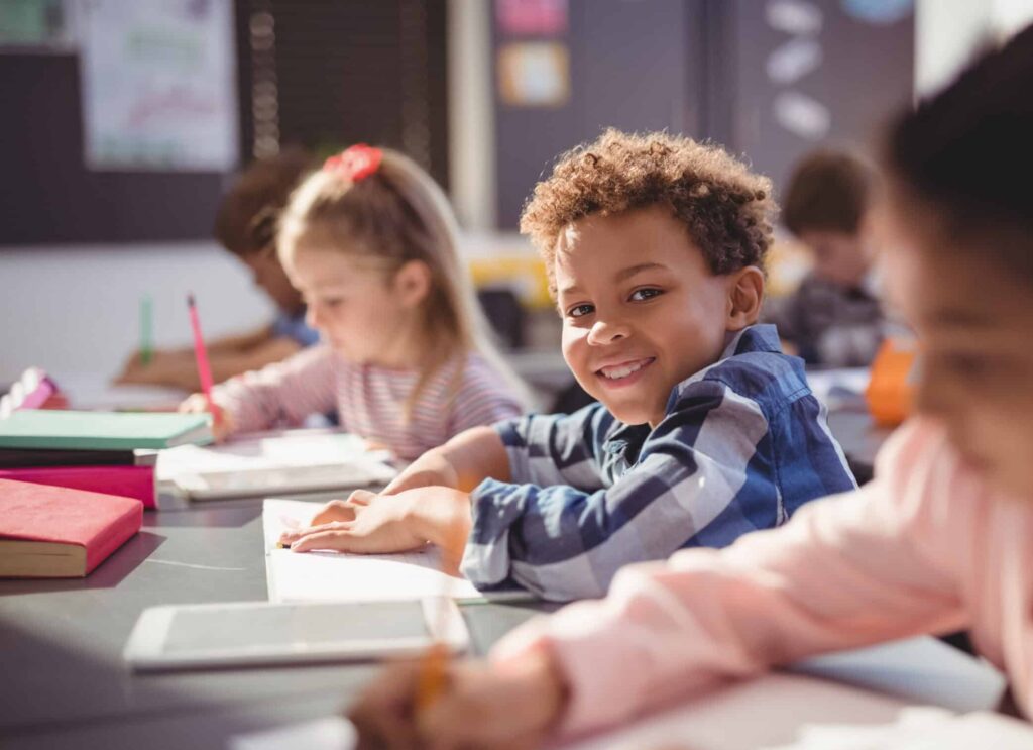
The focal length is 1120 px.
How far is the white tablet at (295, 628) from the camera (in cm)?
76.7
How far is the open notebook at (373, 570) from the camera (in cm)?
91.7
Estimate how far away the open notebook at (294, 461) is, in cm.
138.7
